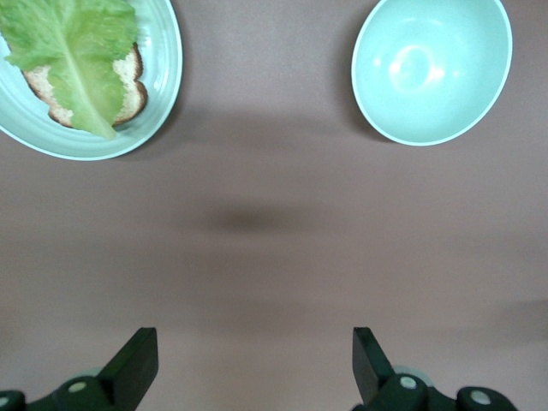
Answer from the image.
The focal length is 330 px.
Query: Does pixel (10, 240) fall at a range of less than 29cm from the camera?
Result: No
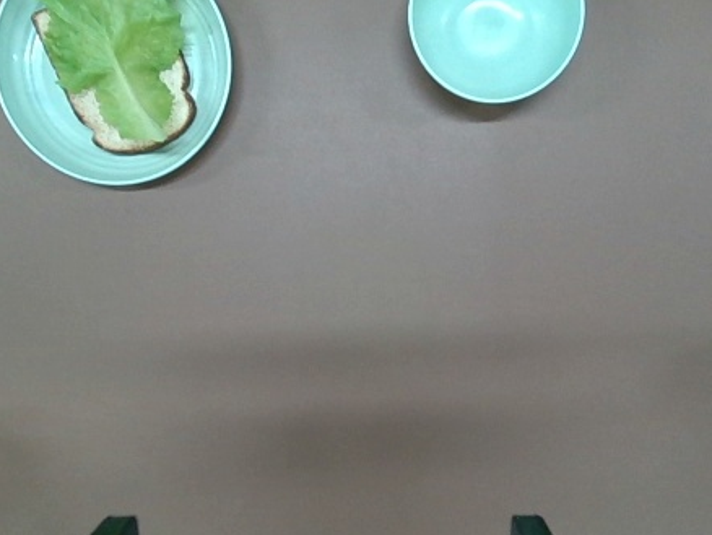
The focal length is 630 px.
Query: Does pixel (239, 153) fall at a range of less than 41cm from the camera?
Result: No
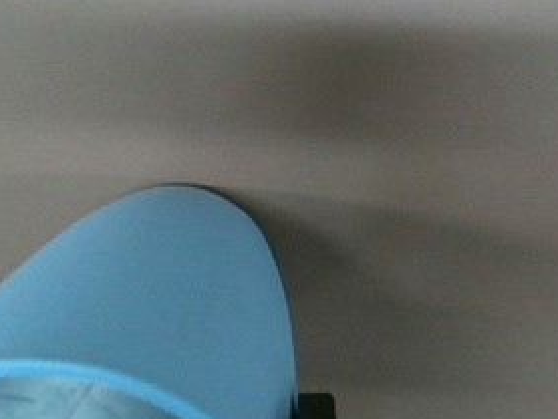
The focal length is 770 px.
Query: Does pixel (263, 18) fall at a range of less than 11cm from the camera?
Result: No
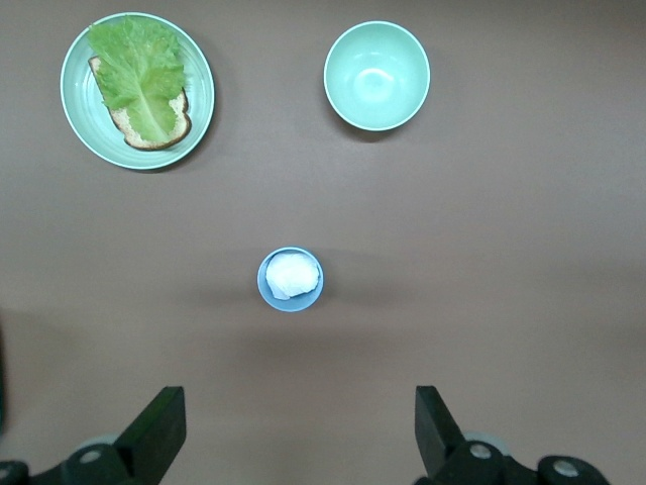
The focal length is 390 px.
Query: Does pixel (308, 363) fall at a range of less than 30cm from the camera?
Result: No
